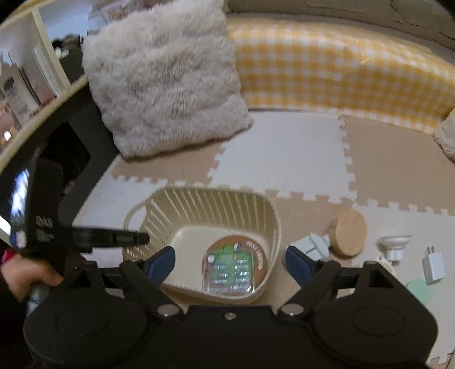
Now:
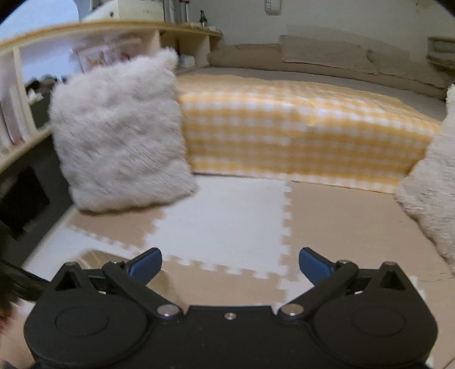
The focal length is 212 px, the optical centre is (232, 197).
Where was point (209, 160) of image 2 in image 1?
[261, 95]
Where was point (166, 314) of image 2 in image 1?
on the gripper
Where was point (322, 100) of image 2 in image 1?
[370, 41]
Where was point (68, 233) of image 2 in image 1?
[117, 184]
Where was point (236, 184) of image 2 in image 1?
[290, 118]
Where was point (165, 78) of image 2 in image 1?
[216, 14]
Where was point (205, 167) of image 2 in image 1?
[257, 103]
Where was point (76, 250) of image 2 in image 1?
[130, 198]
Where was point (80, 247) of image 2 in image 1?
[133, 196]
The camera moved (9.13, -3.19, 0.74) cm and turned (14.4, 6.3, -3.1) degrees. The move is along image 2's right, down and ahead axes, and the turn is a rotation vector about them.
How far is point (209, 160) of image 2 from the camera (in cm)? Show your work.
Match in image 1: (261, 95)
Lens distortion: too large to triangulate
Depth ≈ 57.9 cm
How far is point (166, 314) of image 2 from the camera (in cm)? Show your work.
Match in image 1: it moves with the camera, so can't triangulate
Depth ≈ 5.2 cm
